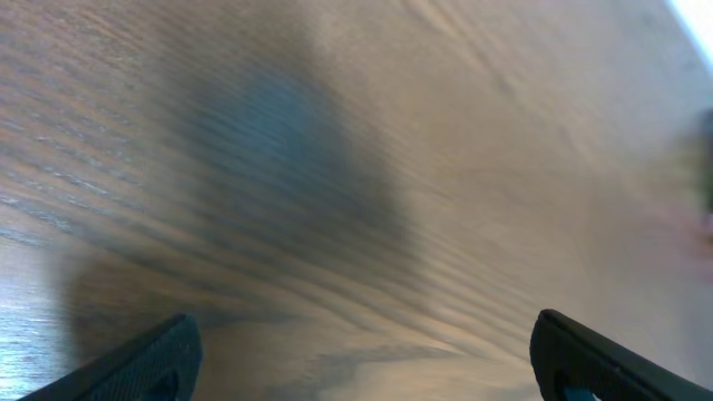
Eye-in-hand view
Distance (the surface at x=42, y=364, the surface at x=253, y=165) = 4 inches
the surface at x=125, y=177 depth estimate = 5 inches
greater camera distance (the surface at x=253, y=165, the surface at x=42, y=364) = the surface at x=253, y=165
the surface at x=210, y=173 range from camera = 6 inches
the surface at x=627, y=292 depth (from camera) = 13 inches
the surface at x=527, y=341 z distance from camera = 9 inches
